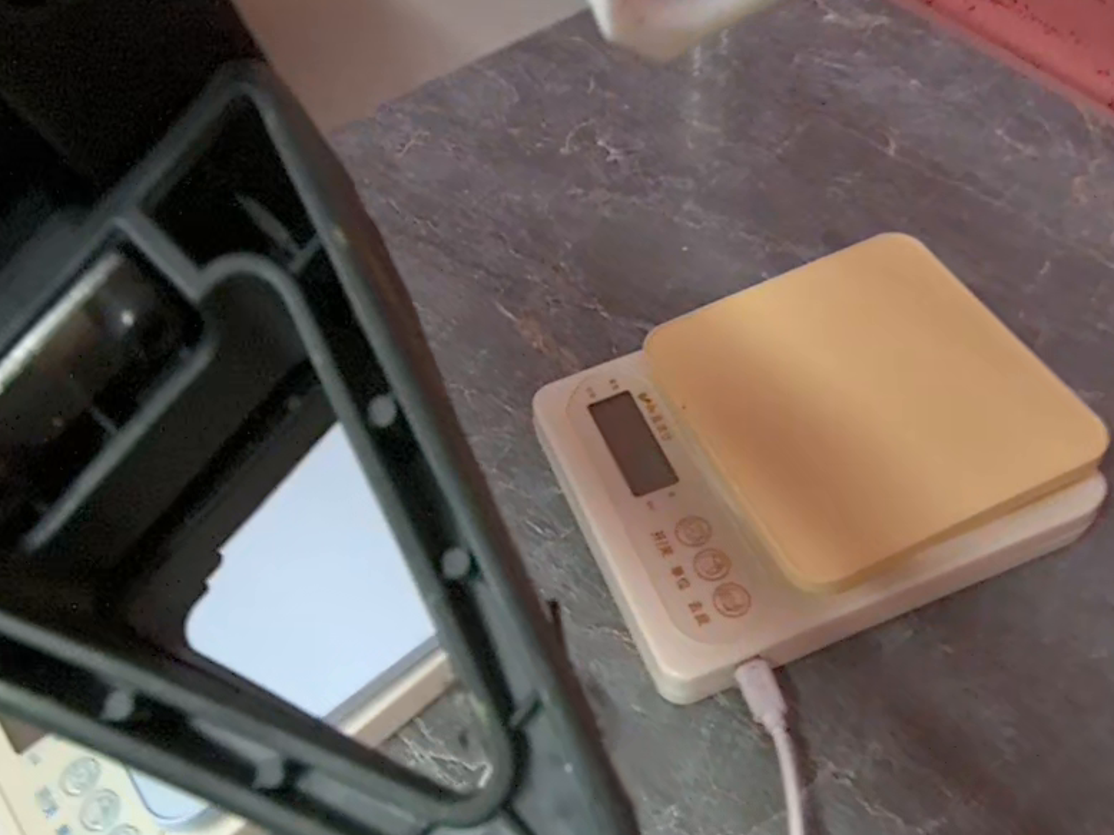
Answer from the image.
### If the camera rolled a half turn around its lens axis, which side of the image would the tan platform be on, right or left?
left

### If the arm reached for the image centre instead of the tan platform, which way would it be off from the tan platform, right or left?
left

